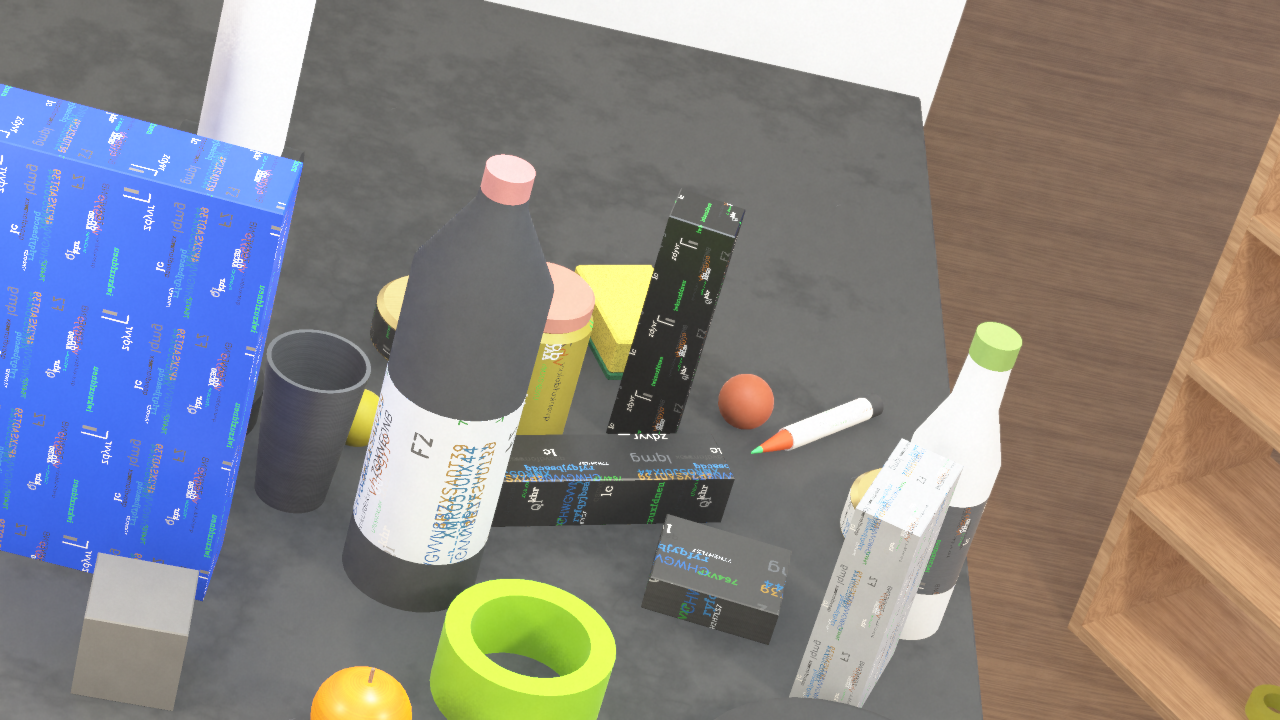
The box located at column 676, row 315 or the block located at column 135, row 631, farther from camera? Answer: The box.
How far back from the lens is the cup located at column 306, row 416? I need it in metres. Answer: Around 2.02m.
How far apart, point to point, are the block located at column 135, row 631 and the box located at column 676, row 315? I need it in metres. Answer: Around 0.48m.
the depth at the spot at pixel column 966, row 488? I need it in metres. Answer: Around 2.05m.
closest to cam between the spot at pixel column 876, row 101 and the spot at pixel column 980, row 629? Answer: The spot at pixel column 876, row 101.
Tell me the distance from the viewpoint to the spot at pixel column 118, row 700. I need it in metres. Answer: Around 1.89m.
